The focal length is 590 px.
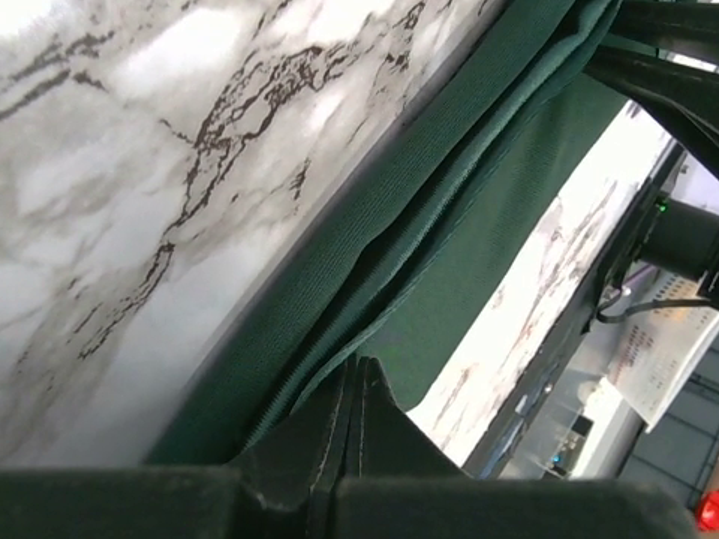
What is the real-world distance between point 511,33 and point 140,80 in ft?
0.31

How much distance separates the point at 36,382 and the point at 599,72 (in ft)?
0.52

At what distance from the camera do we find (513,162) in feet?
0.58

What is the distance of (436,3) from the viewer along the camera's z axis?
0.12m

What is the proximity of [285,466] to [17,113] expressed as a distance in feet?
0.17

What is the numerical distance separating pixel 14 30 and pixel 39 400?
0.162 ft

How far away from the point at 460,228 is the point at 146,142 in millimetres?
107

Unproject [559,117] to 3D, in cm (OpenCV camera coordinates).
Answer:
(6.3, -4.8, 18.3)

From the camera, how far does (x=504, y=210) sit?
0.19 meters

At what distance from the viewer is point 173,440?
110mm

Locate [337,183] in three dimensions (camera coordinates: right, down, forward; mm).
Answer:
(-4, -18, 122)

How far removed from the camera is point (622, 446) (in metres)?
2.31

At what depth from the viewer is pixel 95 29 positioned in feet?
0.23

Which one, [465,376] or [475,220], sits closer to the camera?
[475,220]

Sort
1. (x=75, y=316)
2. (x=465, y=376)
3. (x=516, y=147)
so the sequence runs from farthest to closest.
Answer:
(x=465, y=376), (x=516, y=147), (x=75, y=316)

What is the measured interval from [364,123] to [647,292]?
570 millimetres

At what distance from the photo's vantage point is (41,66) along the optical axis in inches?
2.62

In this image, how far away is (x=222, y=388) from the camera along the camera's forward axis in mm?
112

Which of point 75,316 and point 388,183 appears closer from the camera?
point 75,316

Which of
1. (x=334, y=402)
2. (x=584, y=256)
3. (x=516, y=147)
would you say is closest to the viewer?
(x=334, y=402)

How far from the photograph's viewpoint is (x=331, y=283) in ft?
0.40

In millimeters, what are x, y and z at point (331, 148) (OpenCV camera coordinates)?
(-5, -23, 116)

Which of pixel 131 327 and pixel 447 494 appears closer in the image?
pixel 447 494
